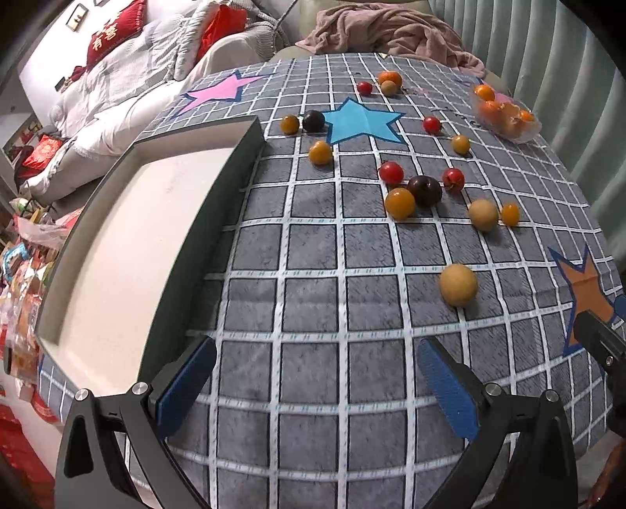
point (445, 200)/point (277, 382) farther from lens	point (445, 200)
farthest of point (432, 173) and point (497, 292)	point (432, 173)
lens-to-point (139, 332) distance	14.3 cm
which farther point (385, 293) or point (284, 386)	point (385, 293)
